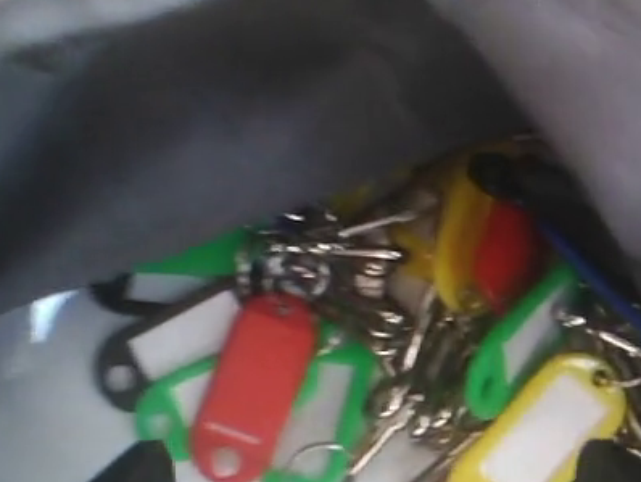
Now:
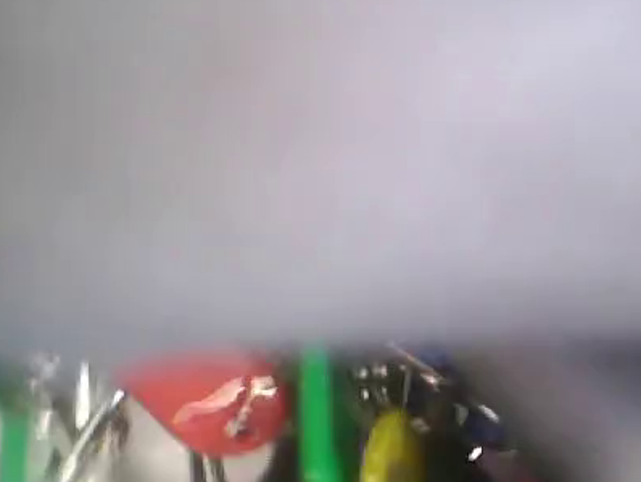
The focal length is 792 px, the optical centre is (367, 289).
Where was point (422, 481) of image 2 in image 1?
on the gripper
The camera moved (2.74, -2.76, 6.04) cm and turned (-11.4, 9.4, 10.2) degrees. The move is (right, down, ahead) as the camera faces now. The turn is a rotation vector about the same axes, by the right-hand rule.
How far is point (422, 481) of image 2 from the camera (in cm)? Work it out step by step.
Same point in image 1: it moves with the camera, so can't triangulate
Estimated depth ~ 10.2 cm
